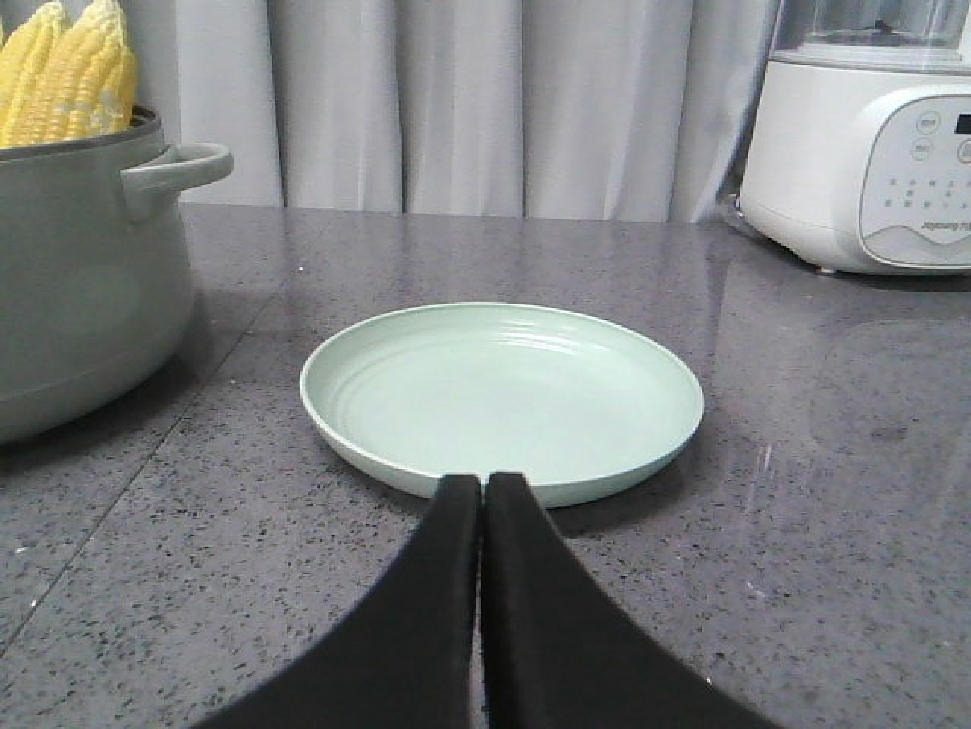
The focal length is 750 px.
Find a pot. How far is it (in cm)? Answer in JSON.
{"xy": [96, 280], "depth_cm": 33.6}
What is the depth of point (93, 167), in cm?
32.7
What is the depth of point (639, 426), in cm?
37.0
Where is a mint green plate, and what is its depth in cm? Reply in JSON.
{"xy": [565, 398], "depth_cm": 40.1}
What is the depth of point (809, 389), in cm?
44.0
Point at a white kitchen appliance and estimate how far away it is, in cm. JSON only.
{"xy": [857, 167], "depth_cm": 57.7}
